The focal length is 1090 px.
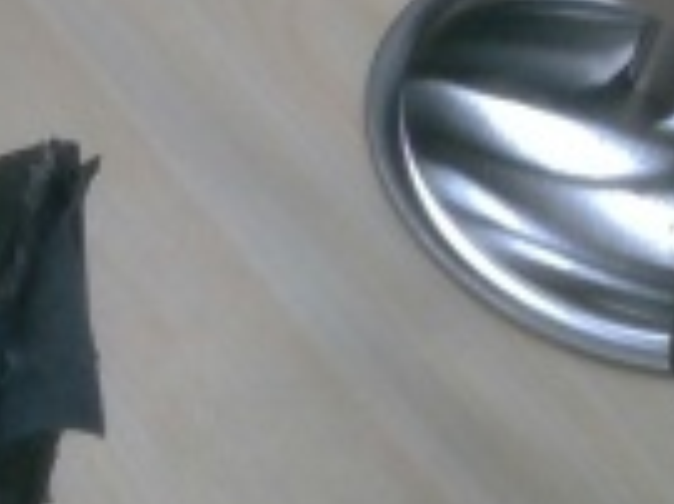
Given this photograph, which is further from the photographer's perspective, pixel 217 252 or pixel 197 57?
pixel 197 57

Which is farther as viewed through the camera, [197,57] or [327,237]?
[197,57]

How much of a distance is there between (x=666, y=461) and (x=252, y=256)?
10.4 centimetres

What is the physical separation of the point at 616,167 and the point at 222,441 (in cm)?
12.4

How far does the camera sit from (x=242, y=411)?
0.242m

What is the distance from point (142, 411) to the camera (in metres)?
0.240

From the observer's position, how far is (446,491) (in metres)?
0.237

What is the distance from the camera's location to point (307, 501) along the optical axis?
0.762 feet

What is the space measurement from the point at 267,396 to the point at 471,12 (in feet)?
0.433

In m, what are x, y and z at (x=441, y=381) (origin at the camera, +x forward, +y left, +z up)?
(0.251, -0.023, -0.029)

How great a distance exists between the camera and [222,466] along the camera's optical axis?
23.5cm

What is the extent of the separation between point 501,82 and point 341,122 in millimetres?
46

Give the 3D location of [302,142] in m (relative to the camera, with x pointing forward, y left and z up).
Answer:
(0.285, 0.009, 0.029)

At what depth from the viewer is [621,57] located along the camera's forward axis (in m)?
0.304

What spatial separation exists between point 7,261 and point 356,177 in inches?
8.04

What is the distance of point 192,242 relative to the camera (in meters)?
0.265

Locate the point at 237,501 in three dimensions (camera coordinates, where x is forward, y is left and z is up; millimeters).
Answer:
(231, 21, -51)

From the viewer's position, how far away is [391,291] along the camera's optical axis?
0.263 metres

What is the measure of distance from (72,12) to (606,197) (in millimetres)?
156

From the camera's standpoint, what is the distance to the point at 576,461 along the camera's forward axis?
24.3 centimetres
